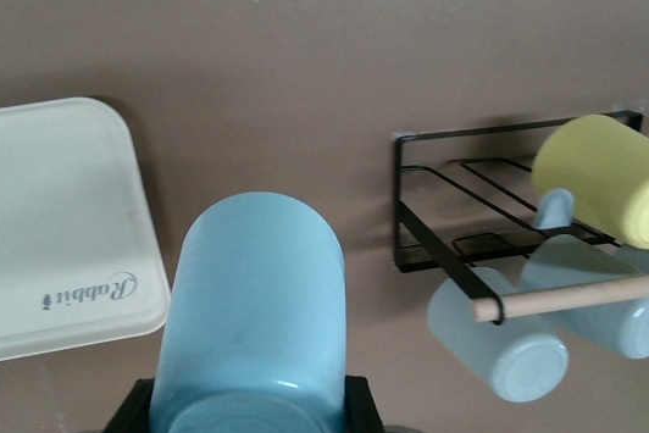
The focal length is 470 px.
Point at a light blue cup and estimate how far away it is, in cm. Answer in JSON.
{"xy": [249, 422], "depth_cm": 12.5}
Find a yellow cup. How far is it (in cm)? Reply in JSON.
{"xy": [613, 168], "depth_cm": 29.8}
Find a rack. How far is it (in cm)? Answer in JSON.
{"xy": [501, 209], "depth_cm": 44.7}
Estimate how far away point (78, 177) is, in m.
0.384
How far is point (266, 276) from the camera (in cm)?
14.9
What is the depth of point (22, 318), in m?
0.427
